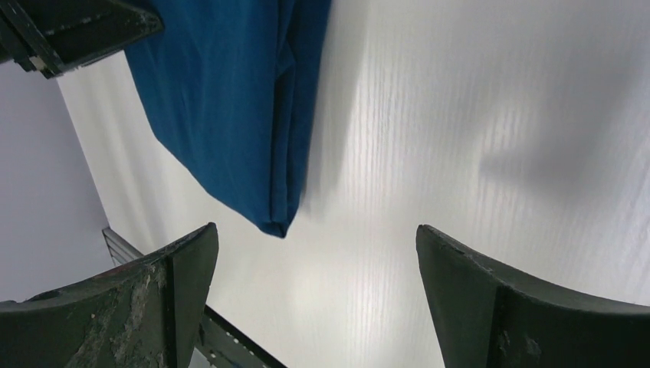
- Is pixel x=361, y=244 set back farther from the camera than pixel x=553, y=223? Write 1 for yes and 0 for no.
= 1
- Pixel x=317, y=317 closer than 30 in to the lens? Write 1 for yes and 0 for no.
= 1
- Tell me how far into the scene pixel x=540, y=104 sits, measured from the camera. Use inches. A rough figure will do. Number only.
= 6
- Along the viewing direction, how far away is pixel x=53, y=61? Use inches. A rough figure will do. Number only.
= 9
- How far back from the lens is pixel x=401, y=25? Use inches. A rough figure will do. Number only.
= 7
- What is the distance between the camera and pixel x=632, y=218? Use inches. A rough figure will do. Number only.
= 5
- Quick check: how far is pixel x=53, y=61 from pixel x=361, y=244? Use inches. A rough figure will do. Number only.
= 10
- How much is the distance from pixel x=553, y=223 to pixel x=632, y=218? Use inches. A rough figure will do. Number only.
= 1
